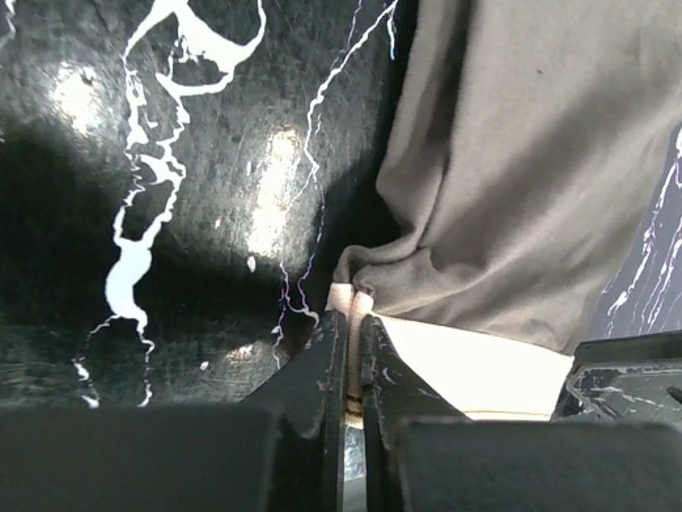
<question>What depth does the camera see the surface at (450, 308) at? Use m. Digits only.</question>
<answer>0.169</answer>
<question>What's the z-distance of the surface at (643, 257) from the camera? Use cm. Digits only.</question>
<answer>30.0</answer>
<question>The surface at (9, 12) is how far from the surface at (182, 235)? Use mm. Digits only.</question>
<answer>52</answer>
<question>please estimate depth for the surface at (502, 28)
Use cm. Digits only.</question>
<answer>15.3</answer>
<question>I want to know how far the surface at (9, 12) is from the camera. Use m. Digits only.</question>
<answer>0.090</answer>
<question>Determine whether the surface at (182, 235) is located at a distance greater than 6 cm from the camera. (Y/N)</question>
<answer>Y</answer>
